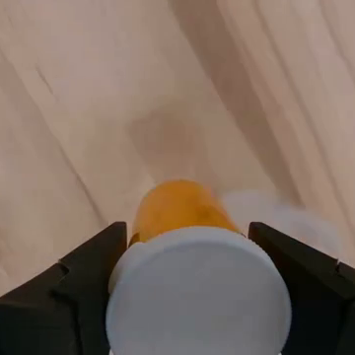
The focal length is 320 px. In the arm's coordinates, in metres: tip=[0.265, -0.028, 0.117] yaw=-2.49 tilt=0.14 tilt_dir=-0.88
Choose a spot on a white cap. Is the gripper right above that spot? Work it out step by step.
White cap: at (193, 288)
Where the gripper would land: (192, 234)
Offset right in the picture ~ -0.002 m
Offset up in the picture ~ -0.001 m
Picture right, in the arm's axes = (cos(yaw), sin(yaw)) = (cos(-2.49), sin(-2.49)) = (-0.795, -0.606)
Picture up, in the arm's axes = (-sin(yaw), cos(yaw)) = (0.606, -0.795)
Move = offset right * picture right + offset up * picture up = -0.002 * (-0.795, -0.606) + (-0.001) * (0.606, -0.795) = (0.001, 0.002) m
Target = tip + move = (0.265, -0.028) + (0.001, 0.002) = (0.266, -0.026) m
Length of the move = sqrt(0.001**2 + 0.002**2) = 0.002 m
Lined up (within 0.02 m)? 0.002 < 0.02, so yes
